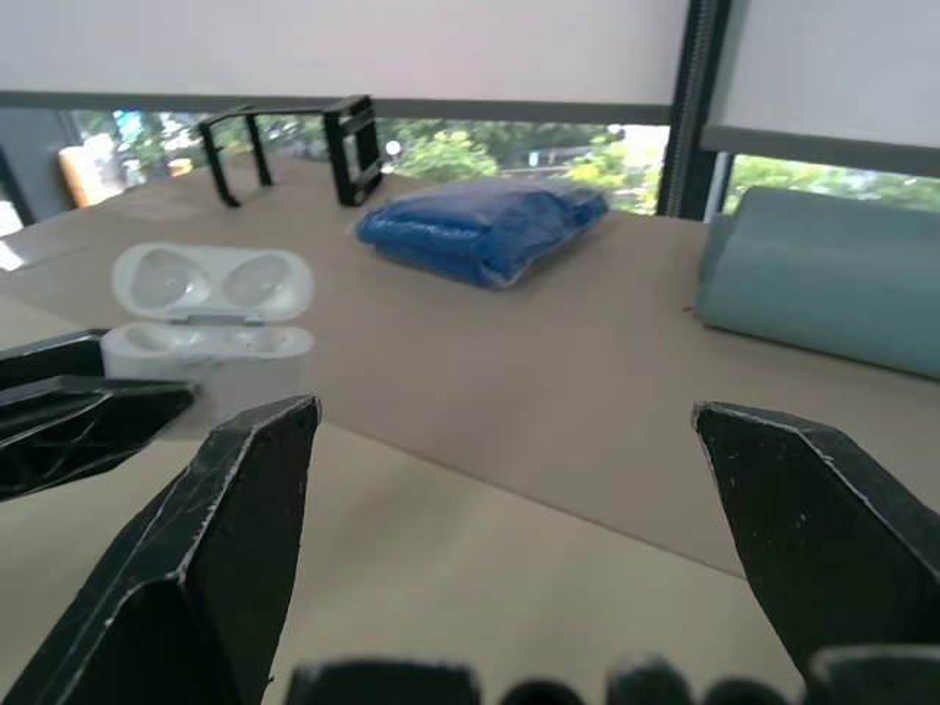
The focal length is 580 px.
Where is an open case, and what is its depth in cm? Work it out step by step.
Location: (213, 315)
Edges: (114, 330), (313, 342)
Span in the image = sqrt((313 - 114)^2 + (342 - 330)^2) = 199 px
Real span ≈ 5.2 cm
Distance from the camera = focal length * real span / span in the image = 580 * 5.2 / 199 = 15.2 cm
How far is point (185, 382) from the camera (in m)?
0.151
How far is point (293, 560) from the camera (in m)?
0.083
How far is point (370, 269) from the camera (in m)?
0.464
